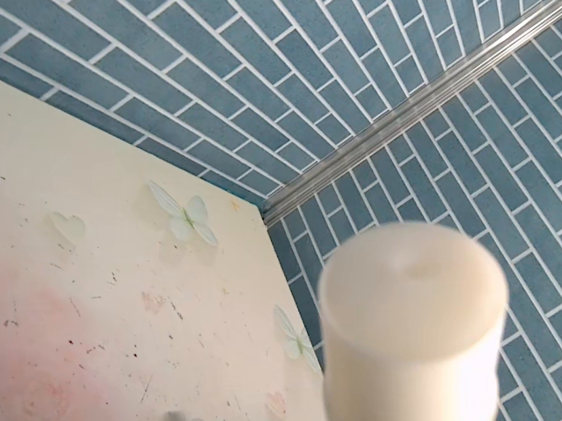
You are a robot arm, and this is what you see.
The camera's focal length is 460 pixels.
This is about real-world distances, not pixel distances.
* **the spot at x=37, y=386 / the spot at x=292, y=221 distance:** 551 mm
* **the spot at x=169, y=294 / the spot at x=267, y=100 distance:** 293 mm
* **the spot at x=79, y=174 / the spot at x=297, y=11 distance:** 300 mm
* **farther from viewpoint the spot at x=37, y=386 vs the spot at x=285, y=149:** The spot at x=285, y=149
